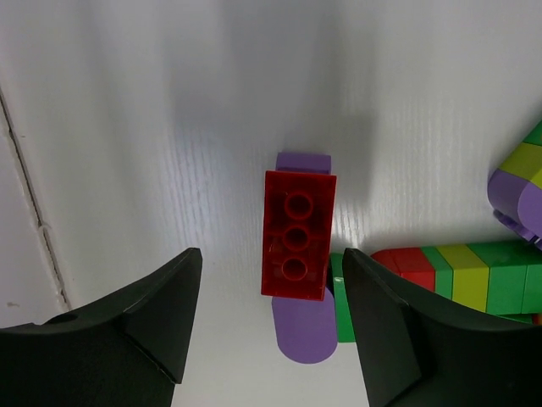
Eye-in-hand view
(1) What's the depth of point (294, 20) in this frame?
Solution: About 18.1 centimetres from the camera.
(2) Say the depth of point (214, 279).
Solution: Around 23.7 centimetres.
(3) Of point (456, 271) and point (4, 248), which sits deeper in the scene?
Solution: Point (4, 248) is farther.
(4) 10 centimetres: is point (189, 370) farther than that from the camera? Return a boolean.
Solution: True
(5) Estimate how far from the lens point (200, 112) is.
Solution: 20.1 centimetres.
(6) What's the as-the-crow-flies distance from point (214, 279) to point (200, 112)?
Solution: It's about 11.4 centimetres.
